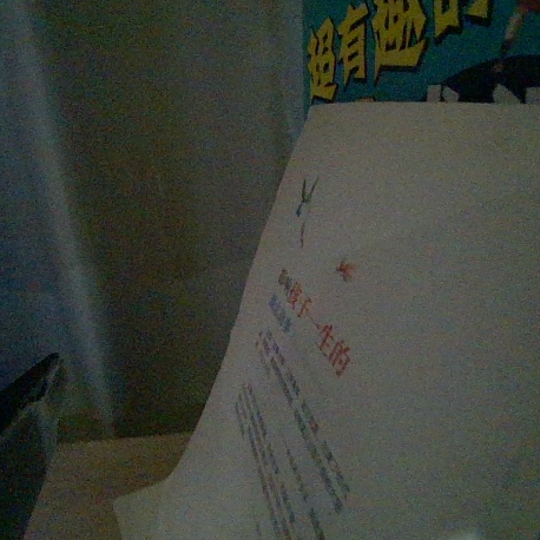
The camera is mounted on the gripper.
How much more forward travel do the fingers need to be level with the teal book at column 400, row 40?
5.4cm.

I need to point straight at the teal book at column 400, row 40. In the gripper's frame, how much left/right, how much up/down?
Right by 3.9cm, then up by 6.2cm.

